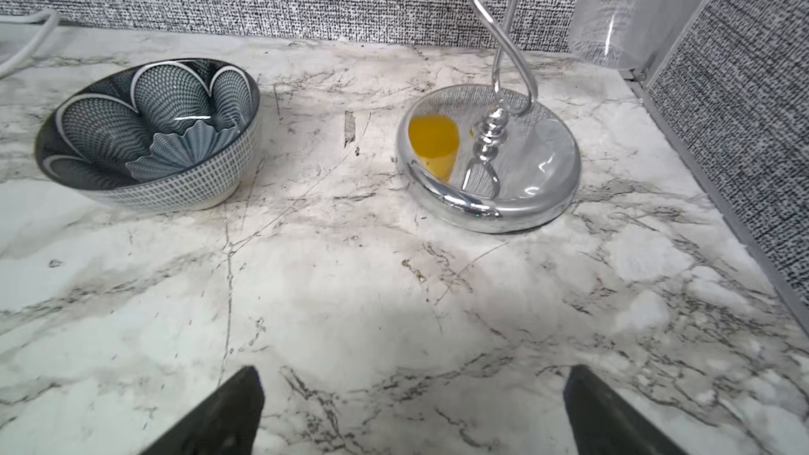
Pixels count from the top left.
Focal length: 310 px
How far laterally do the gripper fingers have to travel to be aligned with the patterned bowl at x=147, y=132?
Left 191 millimetres
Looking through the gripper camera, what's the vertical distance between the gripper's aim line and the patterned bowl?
Up 35 millimetres
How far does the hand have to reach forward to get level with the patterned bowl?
Roughly 157 millimetres
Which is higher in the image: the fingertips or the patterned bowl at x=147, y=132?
The patterned bowl at x=147, y=132
